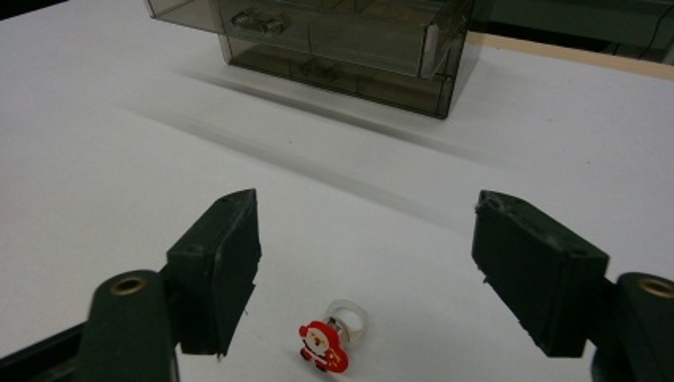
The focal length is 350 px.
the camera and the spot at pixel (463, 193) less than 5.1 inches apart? No
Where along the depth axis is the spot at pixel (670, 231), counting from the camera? 7.9 inches, roughly.
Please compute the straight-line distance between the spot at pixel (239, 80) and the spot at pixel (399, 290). Approximately 10.3 inches.
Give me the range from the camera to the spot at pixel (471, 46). Somewhere near 11.0 inches.
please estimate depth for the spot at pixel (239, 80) Approximately 13.4 inches.
